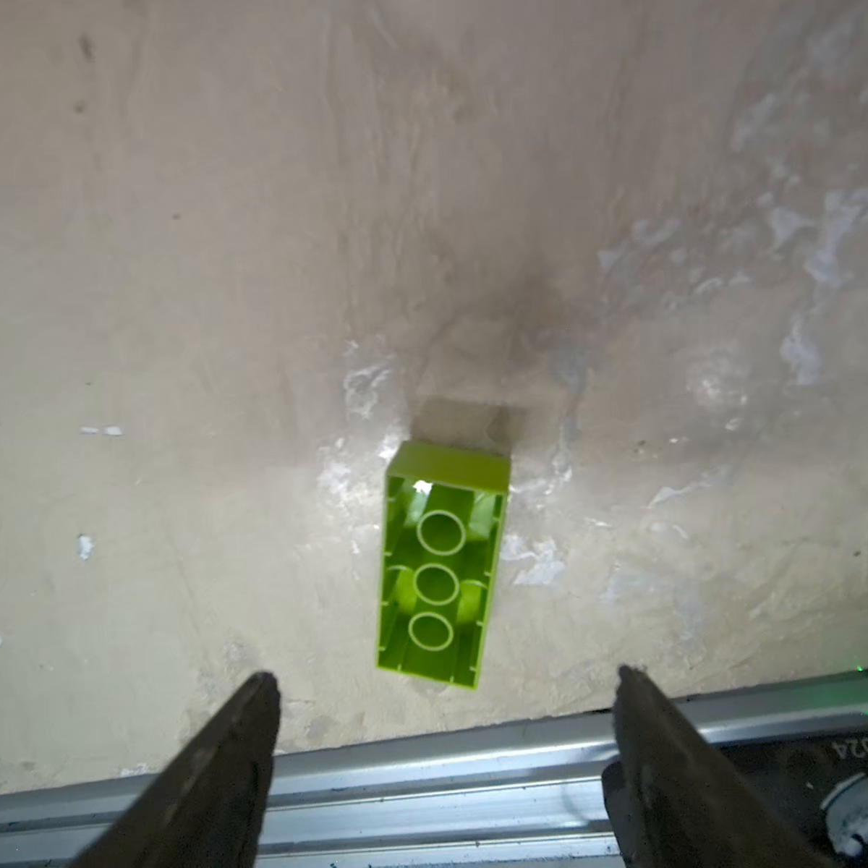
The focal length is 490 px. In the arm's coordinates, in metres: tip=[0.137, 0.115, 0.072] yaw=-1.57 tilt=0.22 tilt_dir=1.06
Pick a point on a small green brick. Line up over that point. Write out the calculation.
Small green brick: pixel (448, 486)
Where the gripper would land: (471, 565)
Offset right in the image: about -0.006 m
Offset up in the image: about 0.024 m
Image right, in the arm's axes = (cos(yaw), sin(yaw)) = (cos(-1.57), sin(-1.57)) = (0.001, -1.000)
Image up, in the arm's axes = (-sin(yaw), cos(yaw)) = (1.000, 0.001)
Move = offset right * image right + offset up * image up = -0.006 * (0.001, -1.000) + 0.024 * (1.000, 0.001) = (0.024, 0.006) m
New position = tip + move = (0.137, 0.115) + (0.024, 0.006) = (0.161, 0.121) m
Distance to move = sqrt(0.024^2 + 0.006^2) = 0.025 m
Lined up before moving (within 0.02 m)? 0.025 >= 0.02, so no
